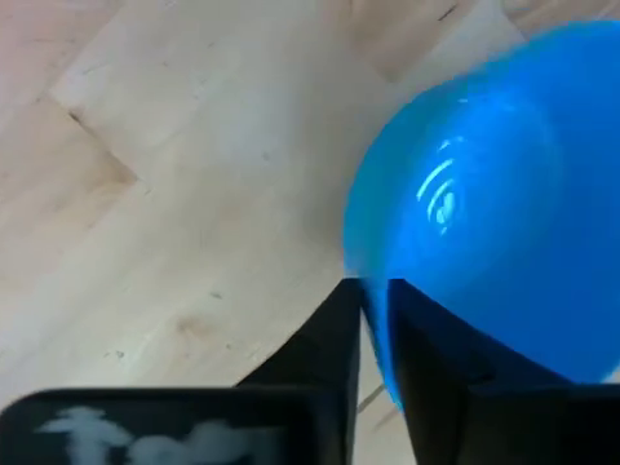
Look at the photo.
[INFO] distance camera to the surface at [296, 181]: 16.3 cm
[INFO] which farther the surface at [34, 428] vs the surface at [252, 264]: the surface at [252, 264]
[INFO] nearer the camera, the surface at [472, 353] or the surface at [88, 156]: the surface at [472, 353]
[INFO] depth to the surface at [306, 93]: 15.6 cm
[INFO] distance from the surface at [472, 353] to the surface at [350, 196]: 10.1 cm
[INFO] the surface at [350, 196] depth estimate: 16.2 cm
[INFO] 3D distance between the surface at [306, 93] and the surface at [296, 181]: 3.3 cm
